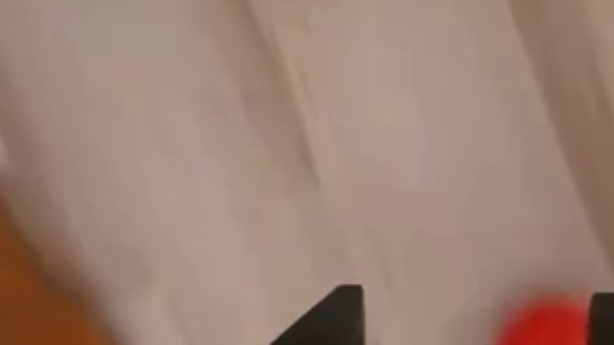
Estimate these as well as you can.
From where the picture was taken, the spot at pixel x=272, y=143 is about 13 inches away.
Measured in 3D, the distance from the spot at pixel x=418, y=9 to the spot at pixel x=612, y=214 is 5 inches.
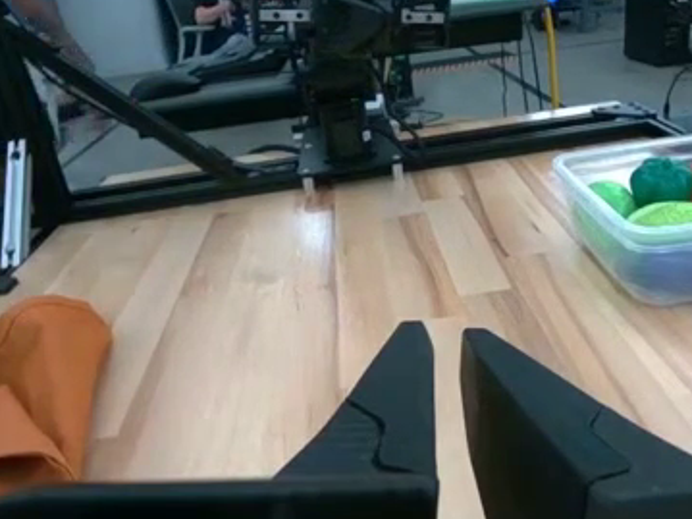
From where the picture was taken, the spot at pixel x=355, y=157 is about 30 inches away.
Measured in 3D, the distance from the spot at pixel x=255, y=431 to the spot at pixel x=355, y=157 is 18 inches.
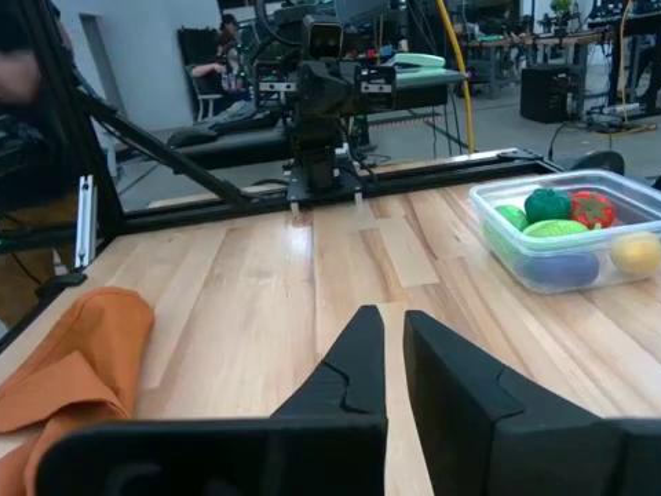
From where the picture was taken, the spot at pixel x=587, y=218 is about 19 inches away.
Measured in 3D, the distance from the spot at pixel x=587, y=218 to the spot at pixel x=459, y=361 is 19 inches.
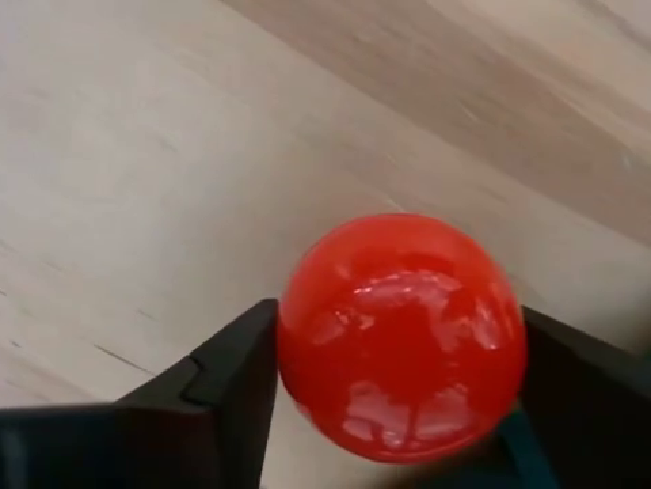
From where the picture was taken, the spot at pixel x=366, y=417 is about 3 inches away.
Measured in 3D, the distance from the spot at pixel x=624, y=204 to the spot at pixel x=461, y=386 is 3 inches.
